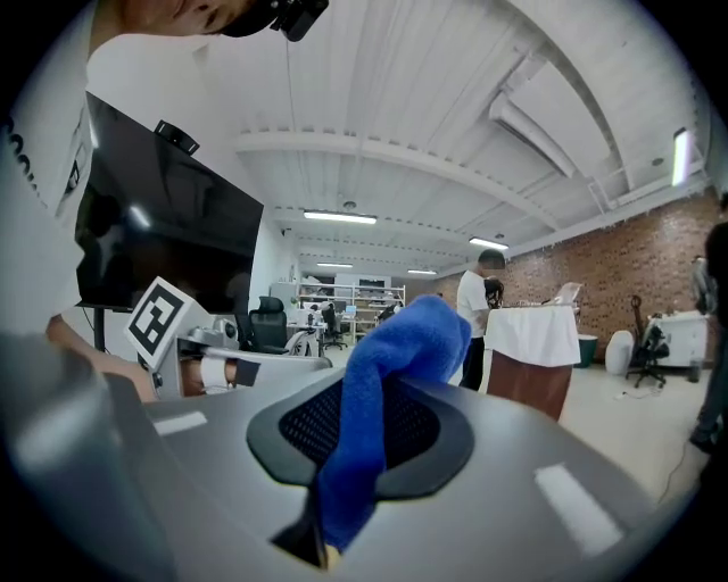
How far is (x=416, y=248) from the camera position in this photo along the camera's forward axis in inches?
191.28

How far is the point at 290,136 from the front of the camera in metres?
1.458

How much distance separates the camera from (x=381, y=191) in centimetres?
259.1

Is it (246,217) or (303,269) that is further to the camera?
(303,269)

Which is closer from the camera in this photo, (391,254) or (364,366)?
(364,366)

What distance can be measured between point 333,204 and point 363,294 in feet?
8.539

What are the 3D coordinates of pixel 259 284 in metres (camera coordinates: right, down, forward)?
(-1.817, -0.020, 2.683)

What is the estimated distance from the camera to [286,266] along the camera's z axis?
3.804m

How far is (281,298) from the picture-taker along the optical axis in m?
3.092

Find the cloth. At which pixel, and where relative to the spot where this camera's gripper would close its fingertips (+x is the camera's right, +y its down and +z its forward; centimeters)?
(394, 346), offset (2.2, -2.2, -2.2)

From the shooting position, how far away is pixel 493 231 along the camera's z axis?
341.8 cm

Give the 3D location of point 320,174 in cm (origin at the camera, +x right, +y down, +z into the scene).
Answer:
(-66.5, -164.2, 222.2)

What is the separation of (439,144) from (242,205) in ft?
6.999

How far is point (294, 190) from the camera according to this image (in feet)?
8.352

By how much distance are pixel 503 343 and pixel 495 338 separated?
5.4 centimetres

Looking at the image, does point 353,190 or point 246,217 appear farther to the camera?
point 353,190

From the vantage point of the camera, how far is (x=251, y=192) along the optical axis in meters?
2.116

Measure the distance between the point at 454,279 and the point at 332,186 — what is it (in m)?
4.690
